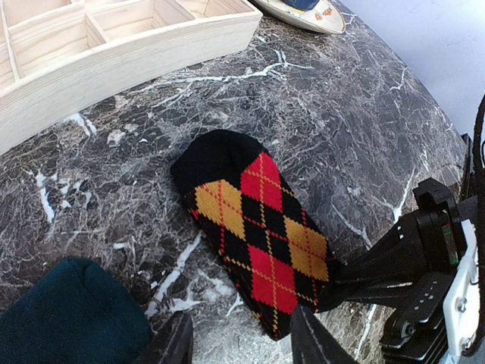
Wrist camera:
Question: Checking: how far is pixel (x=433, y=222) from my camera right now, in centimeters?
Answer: Pixel (x=433, y=222) sits about 12.3 centimeters away.

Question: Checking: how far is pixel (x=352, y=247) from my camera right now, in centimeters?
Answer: Pixel (x=352, y=247) sits about 21.5 centimeters away.

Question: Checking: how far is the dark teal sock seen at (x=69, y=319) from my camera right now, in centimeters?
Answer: The dark teal sock seen at (x=69, y=319) sits about 12.1 centimeters away.

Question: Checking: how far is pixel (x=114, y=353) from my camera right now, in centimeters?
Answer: Pixel (x=114, y=353) sits about 12.1 centimeters away.

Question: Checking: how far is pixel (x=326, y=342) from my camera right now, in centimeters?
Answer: Pixel (x=326, y=342) sits about 6.2 centimeters away.

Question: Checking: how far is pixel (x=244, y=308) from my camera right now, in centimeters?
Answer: Pixel (x=244, y=308) sits about 16.5 centimeters away.

